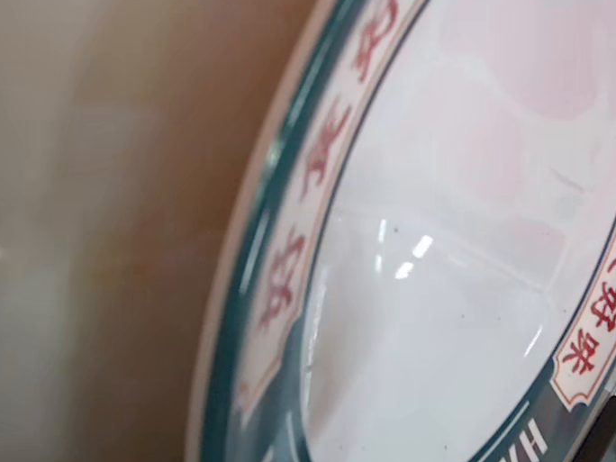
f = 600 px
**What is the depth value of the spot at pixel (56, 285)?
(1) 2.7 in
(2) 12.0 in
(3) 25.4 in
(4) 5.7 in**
1

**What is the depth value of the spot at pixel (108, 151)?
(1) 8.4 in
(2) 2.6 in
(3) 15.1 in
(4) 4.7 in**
2

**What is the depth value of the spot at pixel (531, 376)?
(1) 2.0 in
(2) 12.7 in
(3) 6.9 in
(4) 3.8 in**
3

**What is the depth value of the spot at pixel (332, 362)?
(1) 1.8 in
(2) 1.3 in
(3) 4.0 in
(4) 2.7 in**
3

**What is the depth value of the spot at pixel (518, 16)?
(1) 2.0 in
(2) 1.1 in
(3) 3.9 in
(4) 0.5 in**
3

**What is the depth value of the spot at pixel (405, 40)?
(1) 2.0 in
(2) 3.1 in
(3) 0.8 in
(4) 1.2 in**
2

